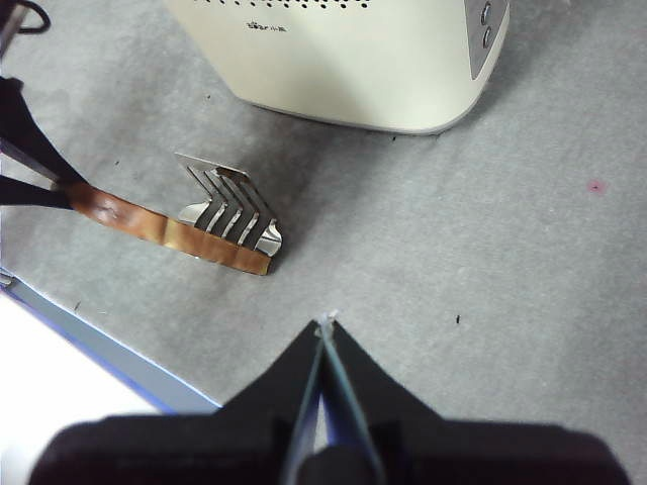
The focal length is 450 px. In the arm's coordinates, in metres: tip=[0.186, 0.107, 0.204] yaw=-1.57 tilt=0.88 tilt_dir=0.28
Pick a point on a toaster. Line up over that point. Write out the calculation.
Toaster: pixel (398, 66)
Going straight down, the gripper lands at: (425, 409)
Gap right in the picture ≈ 0.014 m (measured parallel to the ground, though from here the point appears left of the landing spot)
Gap up in the picture ≈ 0.199 m
Picture right, in the arm's axes = (cos(yaw), sin(yaw)) = (cos(-1.57), sin(-1.57)) = (0.001, -1.000)
Picture up, in the arm's axes = (-sin(yaw), cos(yaw)) = (1.000, 0.001)
Move = gap right × picture right + gap up × picture up = 0.014 × (0.001, -1.000) + 0.199 × (1.000, 0.001) = (0.199, -0.014) m
Goal = tip + move = (0.186, 0.107) + (0.199, -0.014) = (0.385, 0.093) m
Length of the move = √(0.199² + (-0.014)²) = 0.199 m
Lined up to begin with (within 0.02 m)? 0.199 ≥ 0.02, so no
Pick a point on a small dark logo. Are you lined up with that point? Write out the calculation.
Small dark logo: pixel (255, 25)
Going straight down, the gripper lands at: (425, 409)
Gap right in the picture ≈ -0.076 m
Gap up in the picture ≈ 0.235 m
Picture right, in the arm's axes = (cos(yaw), sin(yaw)) = (cos(-1.57), sin(-1.57)) = (0.001, -1.000)
Picture up, in the arm's axes = (-sin(yaw), cos(yaw)) = (1.000, 0.001)
Move = gap right × picture right + gap up × picture up = -0.076 × (0.001, -1.000) + 0.235 × (1.000, 0.001) = (0.235, 0.076) m
Goal = tip + move = (0.186, 0.107) + (0.235, 0.076) = (0.421, 0.183) m
Length of the move = √(0.235² + 0.076²) = 0.247 m
Lined up (within 0.02 m)? 0.247 ≥ 0.02, so no
